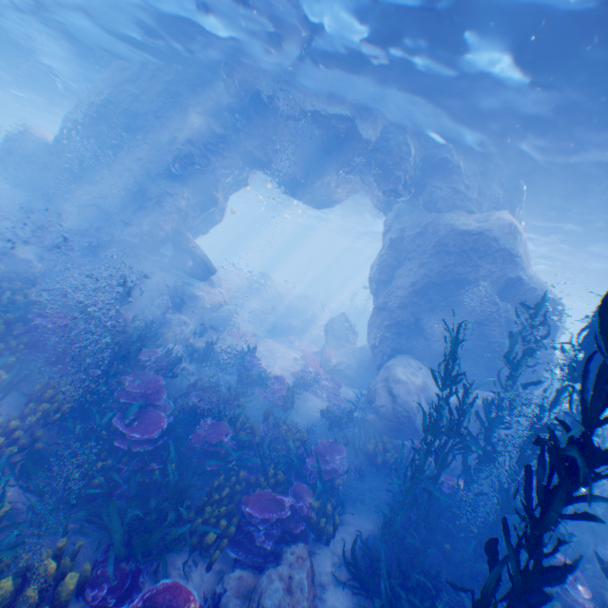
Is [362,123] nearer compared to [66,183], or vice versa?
[362,123]

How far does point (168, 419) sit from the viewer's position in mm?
8234

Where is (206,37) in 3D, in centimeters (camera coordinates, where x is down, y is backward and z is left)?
(-1009, -1151, 369)

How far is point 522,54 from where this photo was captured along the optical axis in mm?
8055

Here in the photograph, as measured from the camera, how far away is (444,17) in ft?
25.4

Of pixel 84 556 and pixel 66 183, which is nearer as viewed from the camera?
pixel 84 556

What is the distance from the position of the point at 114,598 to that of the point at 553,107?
15.8 m

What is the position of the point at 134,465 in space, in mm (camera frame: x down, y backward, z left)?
(3517, -6641, 3704)

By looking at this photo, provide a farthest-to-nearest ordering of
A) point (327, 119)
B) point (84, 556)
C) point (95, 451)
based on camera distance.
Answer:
point (327, 119), point (95, 451), point (84, 556)

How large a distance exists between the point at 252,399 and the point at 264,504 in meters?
5.82

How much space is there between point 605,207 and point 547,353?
8.99 m

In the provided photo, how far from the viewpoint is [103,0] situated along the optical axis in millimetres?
11297

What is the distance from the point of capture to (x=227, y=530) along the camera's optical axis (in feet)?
20.2

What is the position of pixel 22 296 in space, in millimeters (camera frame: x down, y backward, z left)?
(-210, -8969, 8310)

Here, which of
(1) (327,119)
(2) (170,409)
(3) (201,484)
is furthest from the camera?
(1) (327,119)

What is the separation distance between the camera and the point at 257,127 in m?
14.0

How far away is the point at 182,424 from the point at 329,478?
15.1 feet

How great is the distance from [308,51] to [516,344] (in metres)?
13.0

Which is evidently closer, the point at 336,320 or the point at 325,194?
the point at 325,194

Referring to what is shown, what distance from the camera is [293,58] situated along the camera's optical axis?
36.4 ft

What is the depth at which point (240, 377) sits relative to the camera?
43.0ft

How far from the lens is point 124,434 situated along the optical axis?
274 inches

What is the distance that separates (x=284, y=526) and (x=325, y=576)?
1.23 m
